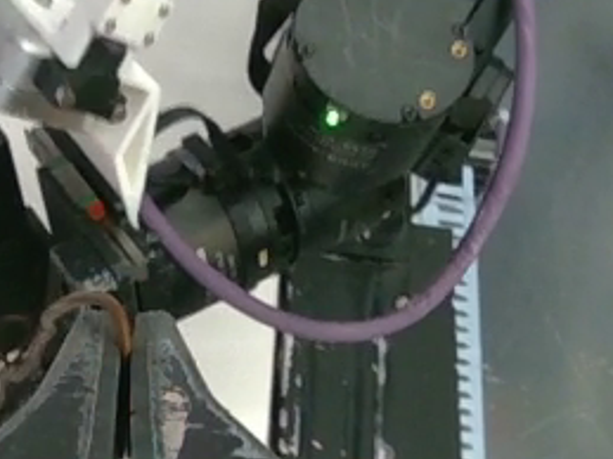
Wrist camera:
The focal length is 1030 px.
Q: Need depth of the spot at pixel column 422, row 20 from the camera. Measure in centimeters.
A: 33 centimeters.
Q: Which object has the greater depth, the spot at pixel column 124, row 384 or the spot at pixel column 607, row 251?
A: The spot at pixel column 607, row 251.
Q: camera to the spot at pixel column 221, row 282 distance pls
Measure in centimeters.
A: 34 centimeters.
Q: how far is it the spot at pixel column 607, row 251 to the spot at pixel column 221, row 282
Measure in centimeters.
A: 47 centimeters.
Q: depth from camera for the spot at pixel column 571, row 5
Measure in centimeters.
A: 84 centimeters.
